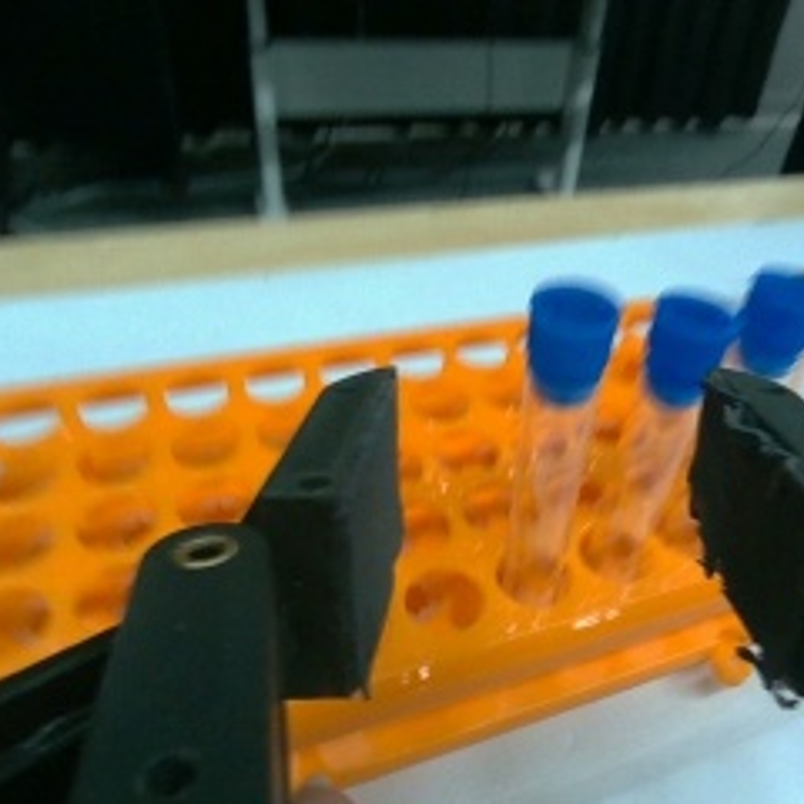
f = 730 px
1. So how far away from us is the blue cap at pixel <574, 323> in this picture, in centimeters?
Roughly 12.9 centimeters.
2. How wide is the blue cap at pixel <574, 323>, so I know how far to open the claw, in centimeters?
Roughly 1.5 centimeters.
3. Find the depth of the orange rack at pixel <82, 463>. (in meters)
Roughly 0.190 meters.
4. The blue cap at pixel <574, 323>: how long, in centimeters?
Roughly 2.2 centimeters.
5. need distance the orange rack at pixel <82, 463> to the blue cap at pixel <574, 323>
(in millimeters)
Roughly 139 millimeters.
